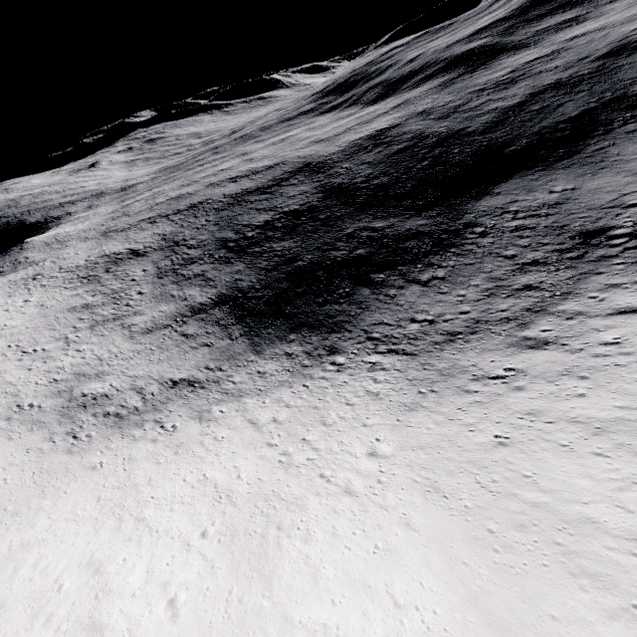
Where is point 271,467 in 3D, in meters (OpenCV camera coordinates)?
(-3.30, 10.38, 22.22)

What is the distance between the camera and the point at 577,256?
27.9 m

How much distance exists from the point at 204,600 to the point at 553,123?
63189mm

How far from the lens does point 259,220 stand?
61250 millimetres

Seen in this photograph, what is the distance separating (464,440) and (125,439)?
28663mm

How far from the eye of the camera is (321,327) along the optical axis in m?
36.9

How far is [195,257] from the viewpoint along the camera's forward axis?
2223 inches

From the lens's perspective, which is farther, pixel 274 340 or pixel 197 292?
pixel 197 292

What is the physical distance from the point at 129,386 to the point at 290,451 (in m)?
22.0

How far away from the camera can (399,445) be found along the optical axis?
2089 cm

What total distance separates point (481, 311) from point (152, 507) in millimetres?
30021

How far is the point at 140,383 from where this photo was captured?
3516 cm

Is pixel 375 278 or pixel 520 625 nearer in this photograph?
pixel 520 625

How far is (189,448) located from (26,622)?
41.0 feet

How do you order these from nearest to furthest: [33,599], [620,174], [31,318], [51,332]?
[33,599] → [620,174] → [51,332] → [31,318]

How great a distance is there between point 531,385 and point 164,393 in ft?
109

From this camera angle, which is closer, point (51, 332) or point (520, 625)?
point (520, 625)

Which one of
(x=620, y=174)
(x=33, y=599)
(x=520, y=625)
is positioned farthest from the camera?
(x=620, y=174)

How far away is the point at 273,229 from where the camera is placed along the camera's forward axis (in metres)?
57.0

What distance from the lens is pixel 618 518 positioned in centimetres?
1290

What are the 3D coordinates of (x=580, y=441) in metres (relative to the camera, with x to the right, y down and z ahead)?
(13.50, 6.33, 16.39)

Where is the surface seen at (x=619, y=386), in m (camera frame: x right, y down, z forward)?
(17.00, 3.85, 17.98)

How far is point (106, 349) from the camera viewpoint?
40094 millimetres
